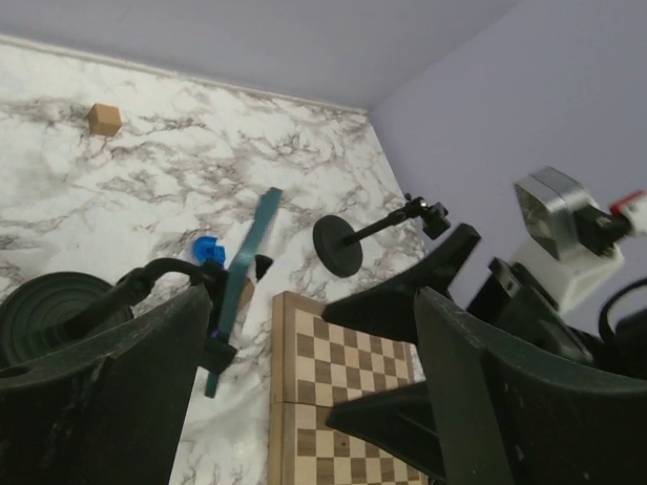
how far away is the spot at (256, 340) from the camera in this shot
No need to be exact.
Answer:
About 519 mm.
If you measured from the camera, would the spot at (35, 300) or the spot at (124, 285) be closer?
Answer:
The spot at (124, 285).
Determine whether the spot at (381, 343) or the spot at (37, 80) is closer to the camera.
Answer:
The spot at (37, 80).
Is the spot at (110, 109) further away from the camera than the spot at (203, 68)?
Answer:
No.
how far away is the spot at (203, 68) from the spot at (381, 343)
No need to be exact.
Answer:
About 510 mm.
